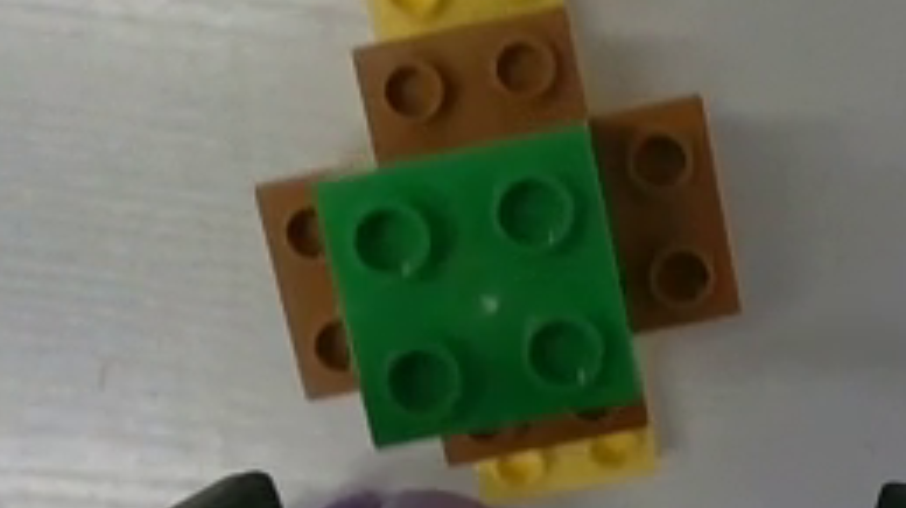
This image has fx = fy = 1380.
How broad is the green square brick @ (477, 278)? (Unit: meters) Number only. 0.032
what depth is the green square brick @ (477, 278) at
(Unit: meters) Number only. 0.155
